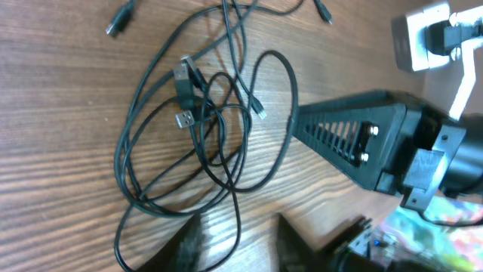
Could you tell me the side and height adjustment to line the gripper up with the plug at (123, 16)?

Left 0.086 metres, up 0.073 metres

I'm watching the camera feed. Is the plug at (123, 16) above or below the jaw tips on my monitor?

Above

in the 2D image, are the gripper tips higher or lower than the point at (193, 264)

Higher

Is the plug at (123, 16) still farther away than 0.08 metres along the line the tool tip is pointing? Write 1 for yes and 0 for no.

1

